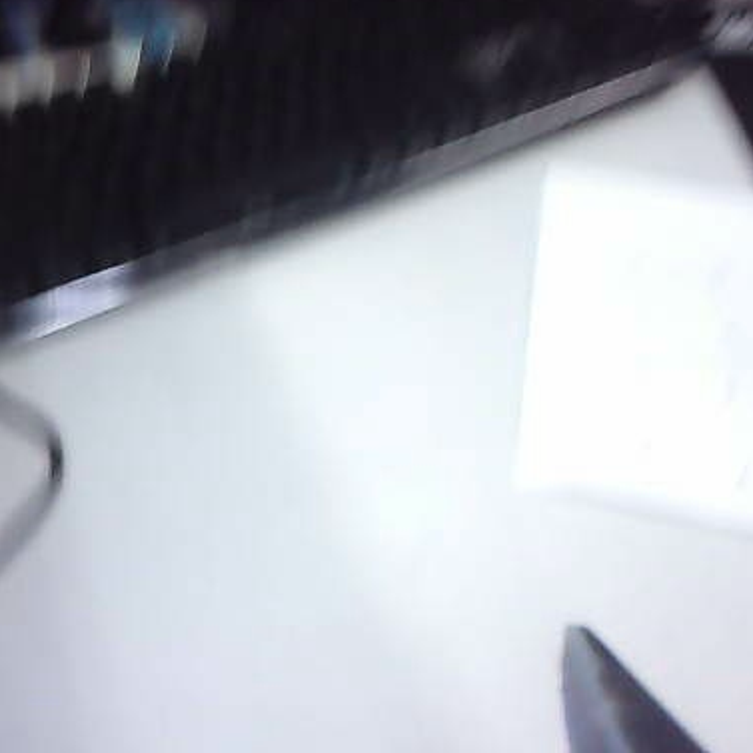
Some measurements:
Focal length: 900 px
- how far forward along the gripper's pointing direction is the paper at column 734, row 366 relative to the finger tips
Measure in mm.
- 259 millimeters
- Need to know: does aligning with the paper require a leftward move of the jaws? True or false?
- False
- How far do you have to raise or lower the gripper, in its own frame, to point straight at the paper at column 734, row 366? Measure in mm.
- 143 millimeters down
